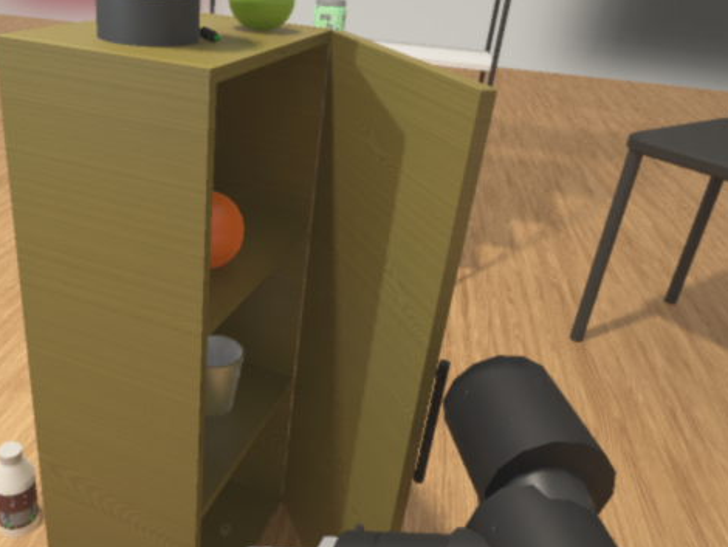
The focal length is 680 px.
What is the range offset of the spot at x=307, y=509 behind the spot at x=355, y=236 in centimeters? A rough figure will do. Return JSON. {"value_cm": 21}
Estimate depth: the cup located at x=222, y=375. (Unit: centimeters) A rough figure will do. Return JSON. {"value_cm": 78}
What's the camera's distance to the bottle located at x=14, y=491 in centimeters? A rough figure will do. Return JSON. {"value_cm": 84}
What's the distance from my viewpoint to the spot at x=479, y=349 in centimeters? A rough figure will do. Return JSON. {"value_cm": 149}
